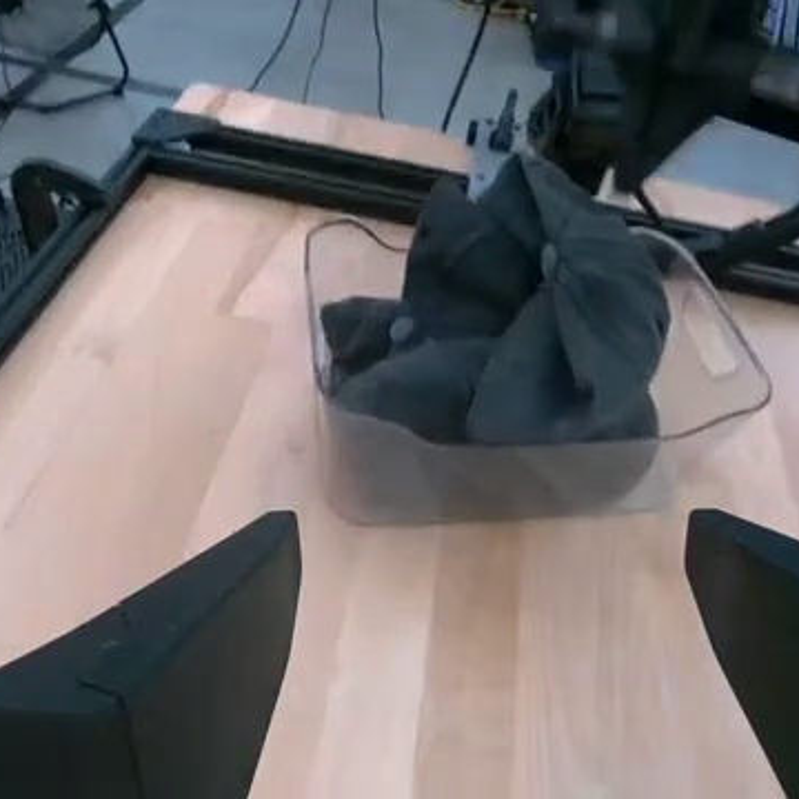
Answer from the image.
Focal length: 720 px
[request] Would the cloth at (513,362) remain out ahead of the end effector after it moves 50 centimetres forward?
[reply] no
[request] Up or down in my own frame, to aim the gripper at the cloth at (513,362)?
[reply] down
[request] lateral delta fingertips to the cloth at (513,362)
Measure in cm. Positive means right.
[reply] 3.8
